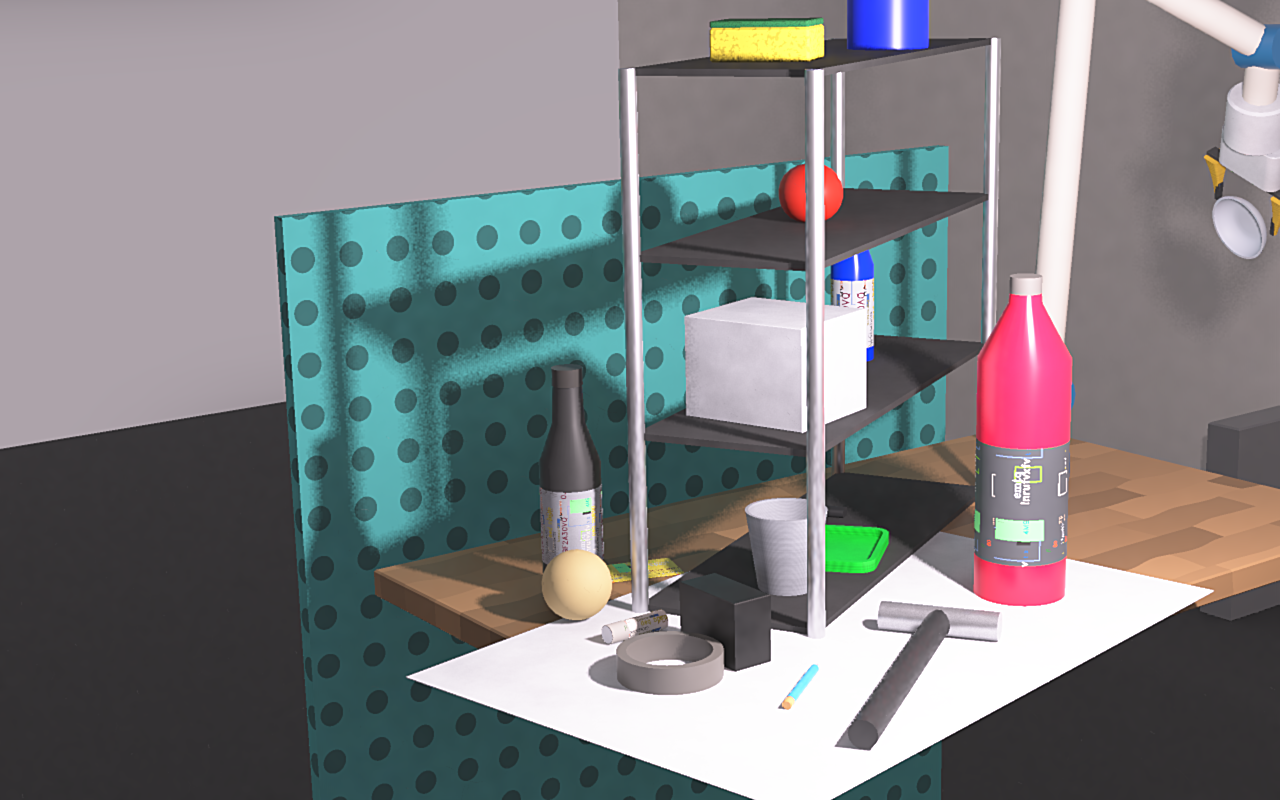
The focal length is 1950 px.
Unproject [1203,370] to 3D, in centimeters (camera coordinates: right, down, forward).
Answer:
(133.7, -7.0, 462.5)

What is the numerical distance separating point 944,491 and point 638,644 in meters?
0.620

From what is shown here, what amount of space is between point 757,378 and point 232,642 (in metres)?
2.664

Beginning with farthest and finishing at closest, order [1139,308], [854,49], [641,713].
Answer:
[1139,308] > [854,49] > [641,713]

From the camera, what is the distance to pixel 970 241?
208.46 inches

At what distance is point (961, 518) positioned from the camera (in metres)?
2.144

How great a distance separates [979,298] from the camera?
5295mm

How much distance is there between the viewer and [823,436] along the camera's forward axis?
174.2 cm

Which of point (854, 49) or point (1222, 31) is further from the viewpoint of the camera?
point (1222, 31)

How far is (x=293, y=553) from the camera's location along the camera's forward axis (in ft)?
15.947

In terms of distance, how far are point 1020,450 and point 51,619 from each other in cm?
313.1

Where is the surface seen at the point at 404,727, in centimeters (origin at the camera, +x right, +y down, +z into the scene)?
(-27.1, 37.7, 224.3)

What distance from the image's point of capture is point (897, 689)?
1598 millimetres

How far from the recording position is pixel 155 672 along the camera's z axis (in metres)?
4.074

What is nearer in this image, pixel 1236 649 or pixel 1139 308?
pixel 1236 649

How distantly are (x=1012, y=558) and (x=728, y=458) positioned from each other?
26.11 inches

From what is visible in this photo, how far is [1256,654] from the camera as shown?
4.024 meters

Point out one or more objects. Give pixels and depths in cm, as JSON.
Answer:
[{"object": "bottle", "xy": [1022, 454], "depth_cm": 182.1}, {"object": "pen", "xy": [800, 687], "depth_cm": 164.6}]
